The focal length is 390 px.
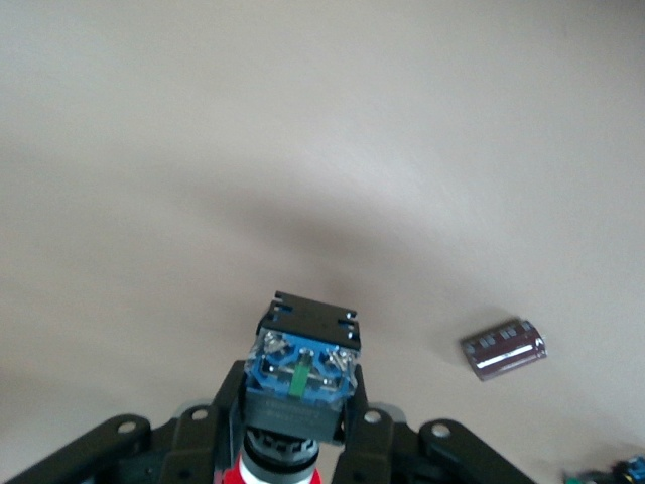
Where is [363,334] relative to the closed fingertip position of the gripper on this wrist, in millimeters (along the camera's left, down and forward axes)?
(-42, 13, 150)

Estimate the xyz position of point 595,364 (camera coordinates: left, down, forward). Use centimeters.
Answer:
(-21.4, 9.6, 30.6)

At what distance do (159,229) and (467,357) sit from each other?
0.873ft

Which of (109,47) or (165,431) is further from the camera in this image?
(109,47)

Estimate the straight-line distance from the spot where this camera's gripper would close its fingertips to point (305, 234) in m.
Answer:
0.157

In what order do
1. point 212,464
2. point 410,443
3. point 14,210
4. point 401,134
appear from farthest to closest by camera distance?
1. point 14,210
2. point 401,134
3. point 410,443
4. point 212,464

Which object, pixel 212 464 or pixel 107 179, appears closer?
pixel 212 464

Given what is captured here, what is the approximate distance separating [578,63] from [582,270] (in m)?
0.153

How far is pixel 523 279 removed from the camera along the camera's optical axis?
0.987 ft

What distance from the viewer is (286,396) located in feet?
0.424

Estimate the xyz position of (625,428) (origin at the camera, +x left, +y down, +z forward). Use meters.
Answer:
(-0.242, 0.149, 0.312)

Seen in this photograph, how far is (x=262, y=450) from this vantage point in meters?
0.140

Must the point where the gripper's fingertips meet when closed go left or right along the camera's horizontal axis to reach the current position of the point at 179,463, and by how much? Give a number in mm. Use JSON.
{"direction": "left", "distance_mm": 23}

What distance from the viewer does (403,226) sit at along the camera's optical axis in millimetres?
301

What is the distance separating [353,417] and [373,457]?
0.083 ft

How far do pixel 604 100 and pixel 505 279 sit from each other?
0.486 ft

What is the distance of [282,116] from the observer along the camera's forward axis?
295 mm

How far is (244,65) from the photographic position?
0.292 metres

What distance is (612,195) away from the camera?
289 millimetres

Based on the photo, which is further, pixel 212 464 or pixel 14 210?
pixel 14 210

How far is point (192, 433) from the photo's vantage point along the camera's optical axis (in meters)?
0.108

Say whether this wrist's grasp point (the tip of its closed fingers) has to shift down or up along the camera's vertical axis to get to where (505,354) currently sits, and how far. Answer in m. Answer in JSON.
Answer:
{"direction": "down", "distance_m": 0.022}

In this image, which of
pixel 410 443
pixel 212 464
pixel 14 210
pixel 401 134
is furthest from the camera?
pixel 14 210

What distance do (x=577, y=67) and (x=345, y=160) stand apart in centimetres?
18.1

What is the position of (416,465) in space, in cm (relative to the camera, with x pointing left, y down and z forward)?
(-2.5, 6.0, 10.4)

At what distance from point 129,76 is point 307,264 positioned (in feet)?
0.656

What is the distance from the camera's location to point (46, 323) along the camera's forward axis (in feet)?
1.076
